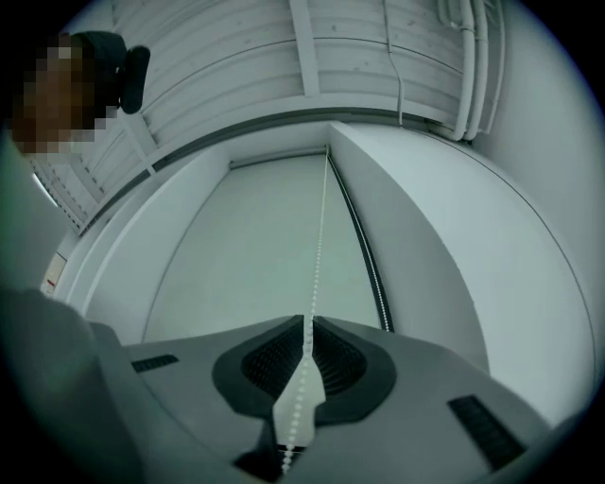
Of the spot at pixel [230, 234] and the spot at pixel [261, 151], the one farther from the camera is the spot at pixel [261, 151].
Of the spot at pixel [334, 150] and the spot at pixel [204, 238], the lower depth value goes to the spot at pixel [204, 238].
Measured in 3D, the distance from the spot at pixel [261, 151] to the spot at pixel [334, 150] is 20.2 inches.
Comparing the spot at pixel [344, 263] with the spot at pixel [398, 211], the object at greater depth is the spot at pixel [344, 263].
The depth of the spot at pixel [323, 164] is 31.0 inches.
